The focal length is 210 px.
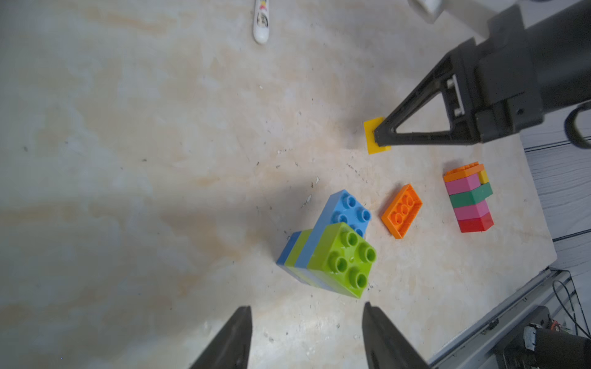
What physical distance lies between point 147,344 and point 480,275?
418mm

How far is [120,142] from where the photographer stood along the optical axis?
0.501ft

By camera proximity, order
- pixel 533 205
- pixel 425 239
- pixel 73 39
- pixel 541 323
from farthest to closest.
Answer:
pixel 533 205
pixel 541 323
pixel 425 239
pixel 73 39

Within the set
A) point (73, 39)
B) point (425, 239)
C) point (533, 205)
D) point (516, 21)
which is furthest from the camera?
point (533, 205)

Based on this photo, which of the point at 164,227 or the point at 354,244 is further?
the point at 164,227

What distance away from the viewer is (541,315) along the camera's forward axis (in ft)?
1.027

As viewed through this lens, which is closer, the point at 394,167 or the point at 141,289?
the point at 141,289

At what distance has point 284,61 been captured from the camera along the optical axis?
0.774 ft

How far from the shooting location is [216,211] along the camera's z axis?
16.8 cm

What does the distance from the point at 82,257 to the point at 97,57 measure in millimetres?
131

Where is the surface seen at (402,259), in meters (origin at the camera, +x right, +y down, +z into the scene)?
(0.128, 0.084, 0.241)

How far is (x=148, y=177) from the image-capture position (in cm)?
15.4

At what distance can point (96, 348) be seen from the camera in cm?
12.1

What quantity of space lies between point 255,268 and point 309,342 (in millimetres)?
77

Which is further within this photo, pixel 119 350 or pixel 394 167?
pixel 394 167

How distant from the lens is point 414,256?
251 millimetres

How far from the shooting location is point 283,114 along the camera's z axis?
0.218 m

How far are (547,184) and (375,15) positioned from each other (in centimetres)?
57.7

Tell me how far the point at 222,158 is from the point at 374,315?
0.153 meters

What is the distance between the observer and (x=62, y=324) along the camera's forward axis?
4.65 inches

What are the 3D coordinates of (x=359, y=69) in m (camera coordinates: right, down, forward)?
(0.089, -0.147, 0.290)

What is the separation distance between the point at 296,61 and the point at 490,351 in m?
0.443

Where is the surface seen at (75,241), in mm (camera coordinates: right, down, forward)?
(-133, 33, 130)
